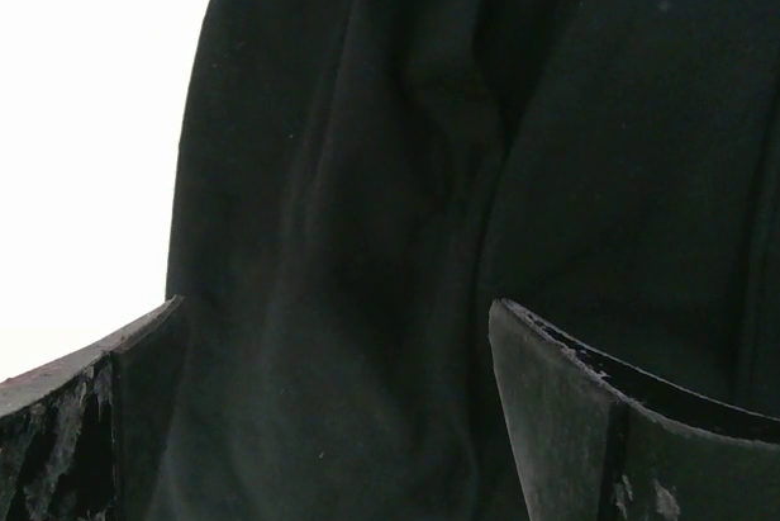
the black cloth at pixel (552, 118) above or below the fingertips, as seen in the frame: above
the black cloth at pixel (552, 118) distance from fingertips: 8.1 cm
